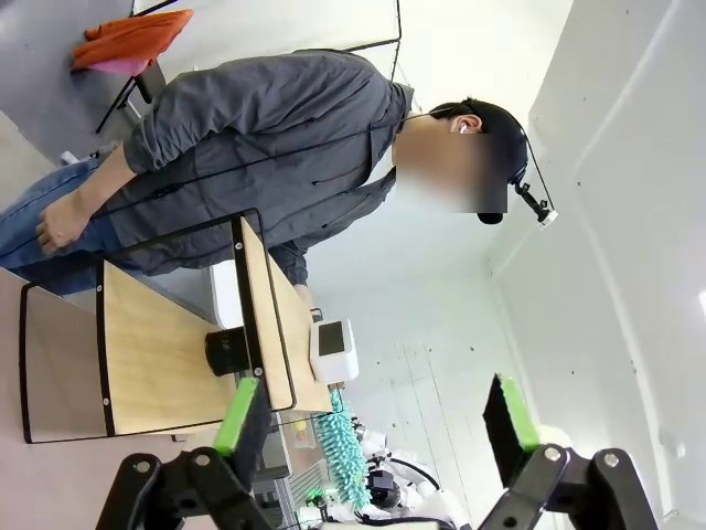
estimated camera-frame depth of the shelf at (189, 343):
0.59 meters
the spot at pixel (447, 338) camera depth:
3.63 meters
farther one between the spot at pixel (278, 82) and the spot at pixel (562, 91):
the spot at pixel (562, 91)
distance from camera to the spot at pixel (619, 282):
1.86 meters
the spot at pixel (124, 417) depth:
0.36 meters
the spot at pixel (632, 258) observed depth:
1.71 meters
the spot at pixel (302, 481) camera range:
2.12 meters
